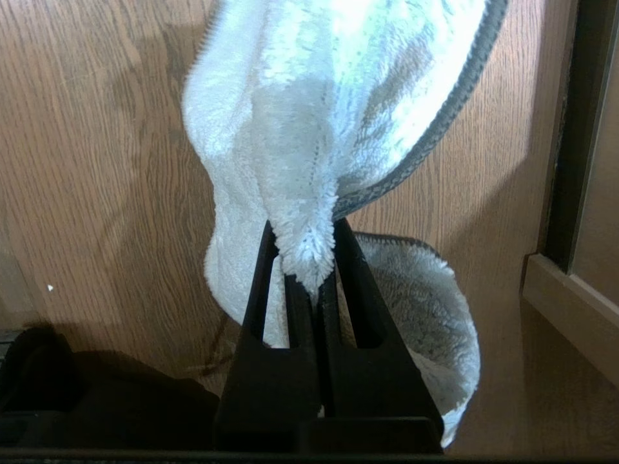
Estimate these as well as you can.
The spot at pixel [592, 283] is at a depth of 48.5 cm.
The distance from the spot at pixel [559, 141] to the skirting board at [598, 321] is 20.2 cm.
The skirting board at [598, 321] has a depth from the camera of 46.1 cm.
